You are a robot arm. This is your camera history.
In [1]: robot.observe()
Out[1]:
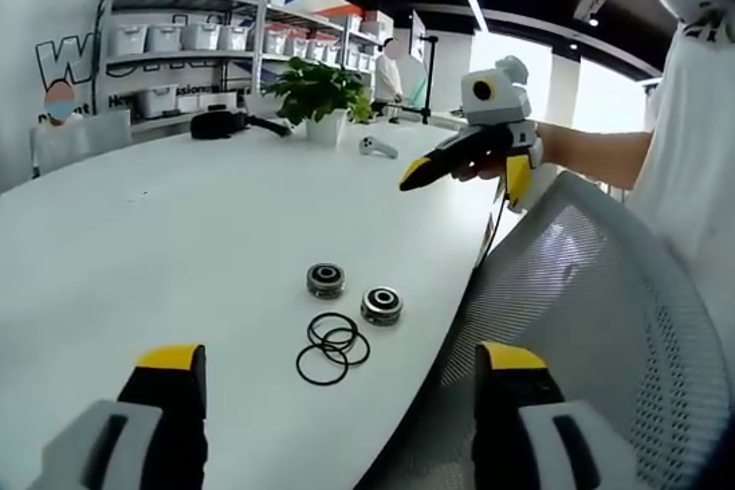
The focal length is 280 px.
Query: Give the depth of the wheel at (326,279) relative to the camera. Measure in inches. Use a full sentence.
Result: The estimated depth of the wheel at (326,279) from the camera is 11.5 inches.
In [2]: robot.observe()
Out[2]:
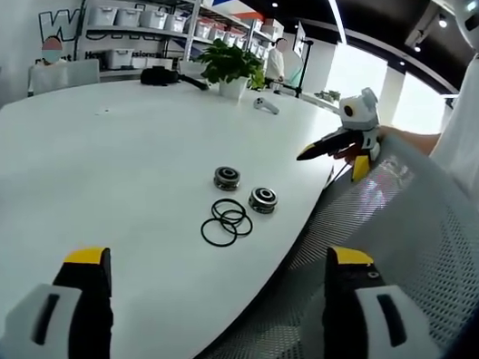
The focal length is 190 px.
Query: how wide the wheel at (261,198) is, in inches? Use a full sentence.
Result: The wheel at (261,198) is approximately 1.6 inches in width.
